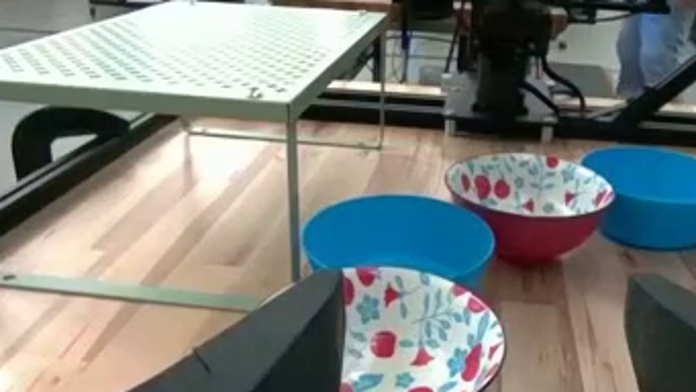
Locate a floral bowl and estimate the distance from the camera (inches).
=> (419,348), 13.6 in
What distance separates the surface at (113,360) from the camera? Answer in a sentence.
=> The distance between the lens and the surface at (113,360) is 15.3 in.
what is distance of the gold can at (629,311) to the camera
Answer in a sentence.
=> I don't see a gold can.
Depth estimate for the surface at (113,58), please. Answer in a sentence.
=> The surface at (113,58) sits 17.9 in from the camera.
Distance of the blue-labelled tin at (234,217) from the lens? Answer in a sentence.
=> I can't see the blue-labelled tin here.
